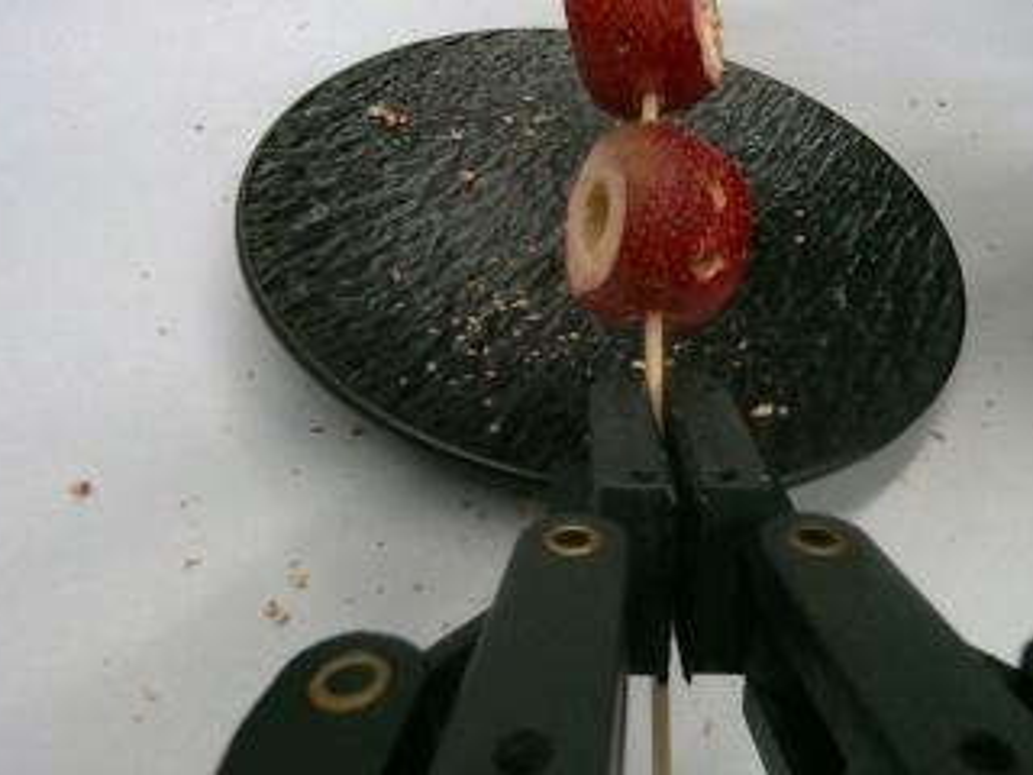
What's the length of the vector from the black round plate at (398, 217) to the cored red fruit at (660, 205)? Somewhere around 13.4 cm.
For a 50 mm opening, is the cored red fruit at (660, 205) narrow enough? Yes
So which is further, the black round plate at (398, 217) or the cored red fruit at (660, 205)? I'd go with the black round plate.
